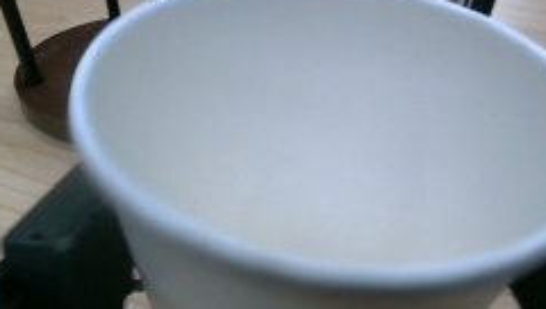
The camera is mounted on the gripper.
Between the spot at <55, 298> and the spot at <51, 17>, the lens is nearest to the spot at <55, 298>.
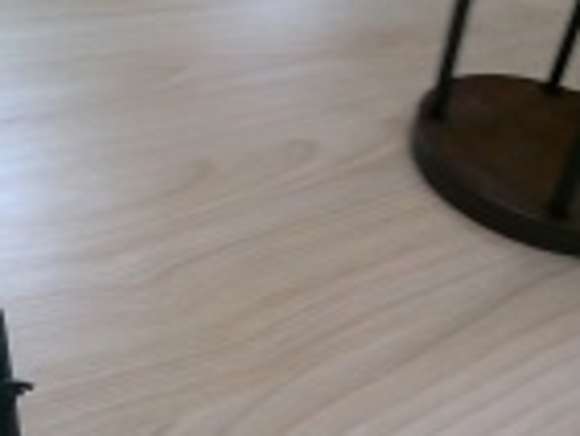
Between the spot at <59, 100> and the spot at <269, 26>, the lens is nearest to the spot at <59, 100>.
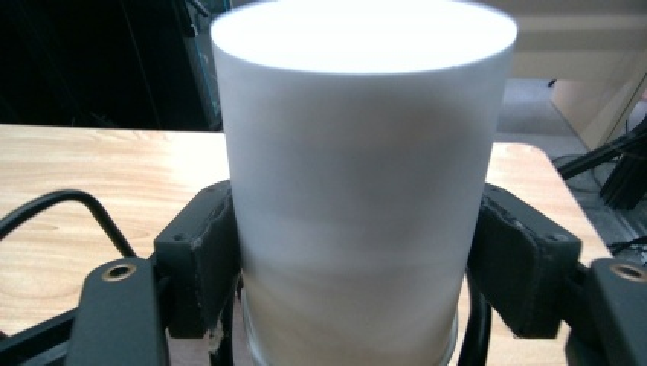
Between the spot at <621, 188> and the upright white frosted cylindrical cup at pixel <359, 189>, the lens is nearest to the upright white frosted cylindrical cup at pixel <359, 189>.
